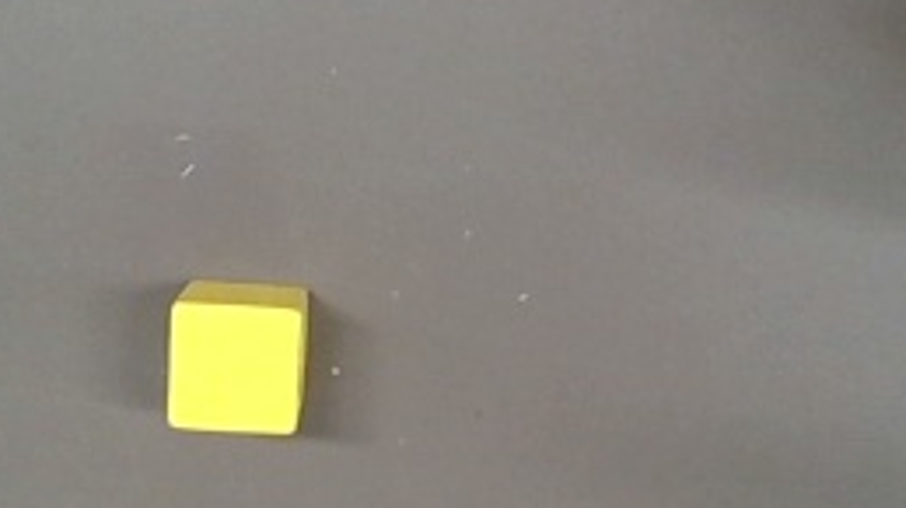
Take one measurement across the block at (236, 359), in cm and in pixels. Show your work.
Actual span ≈ 5.3 cm
Edges: (169, 359), (309, 359)
Apparent span = 309 - 169 = 140 px
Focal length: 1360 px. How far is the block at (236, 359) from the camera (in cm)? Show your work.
Distance from the camera = focal length · actual span / apparent span = 1360 · 5.3 / 140 = 51.5 cm
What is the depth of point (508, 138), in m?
0.553
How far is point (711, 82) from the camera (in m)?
0.550
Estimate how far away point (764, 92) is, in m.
0.550
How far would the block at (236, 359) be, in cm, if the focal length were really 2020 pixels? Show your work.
Distance from the camera = focal length · actual span / apparent span = 2020 · 5.3 / 140 = 76.5 cm
